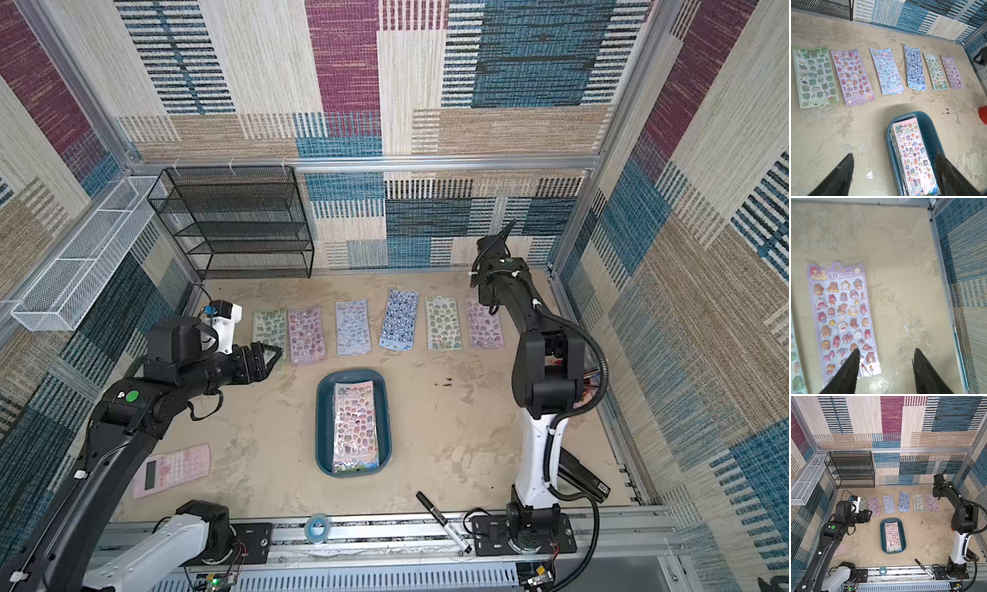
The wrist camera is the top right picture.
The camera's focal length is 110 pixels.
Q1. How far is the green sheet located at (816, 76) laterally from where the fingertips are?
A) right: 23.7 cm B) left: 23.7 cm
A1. B) left: 23.7 cm

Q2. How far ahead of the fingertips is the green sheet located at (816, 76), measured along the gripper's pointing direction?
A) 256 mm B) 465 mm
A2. A) 256 mm

